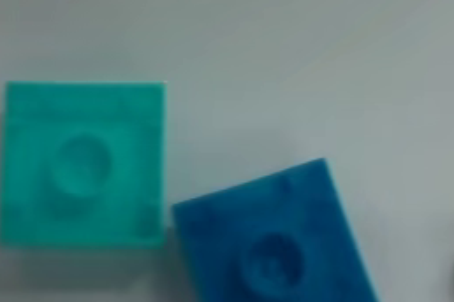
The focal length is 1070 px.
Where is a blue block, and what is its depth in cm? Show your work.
Pixel: (278, 273)
Opposite edges: (196, 288), (353, 235)
Span in pixels = sqrt((353 - 196)^2 + (288 - 235)^2) = 166 px
Physical span ≈ 3.1 cm
Depth = focal length * physical span / span in pixels = 1070 * 3.1 / 166 = 20.0 cm
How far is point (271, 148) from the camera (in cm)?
21.8
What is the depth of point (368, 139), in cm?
21.9
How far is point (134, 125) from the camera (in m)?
0.21
